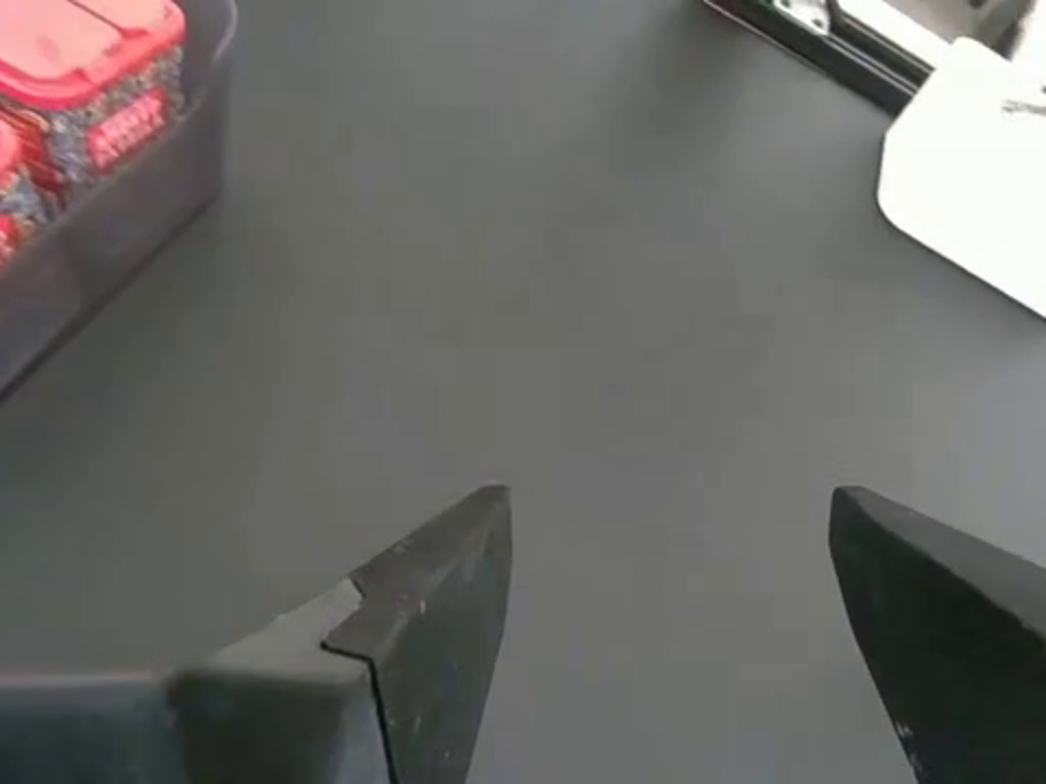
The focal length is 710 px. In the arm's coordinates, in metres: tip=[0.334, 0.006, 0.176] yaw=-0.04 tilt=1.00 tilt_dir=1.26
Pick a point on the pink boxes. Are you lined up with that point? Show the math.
Pink boxes: pixel (33, 109)
Where the gripper would land if lowered straight down: (438, 712)
Error right in the picture ~ -0.159 m
Error up in the picture ~ 0.146 m
Picture right, in the arm's axes = (cos(yaw), sin(yaw)) = (cos(-0.04), sin(-0.04)) = (0.999, -0.040)
Picture up, in the arm's axes = (-sin(yaw), cos(yaw)) = (0.040, 0.999)
Move = error right * picture right + error up * picture up = -0.159 * (0.999, -0.040) + 0.146 * (0.040, 0.999) = (-0.153, 0.152) m
Target = tip + move = (0.334, 0.006) + (-0.153, 0.152) = (0.181, 0.158) m
Length of the move = sqrt((-0.153)**2 + 0.152**2) = 0.216 m
Lined up (within 0.02 m)? 0.216 >= 0.02, so no
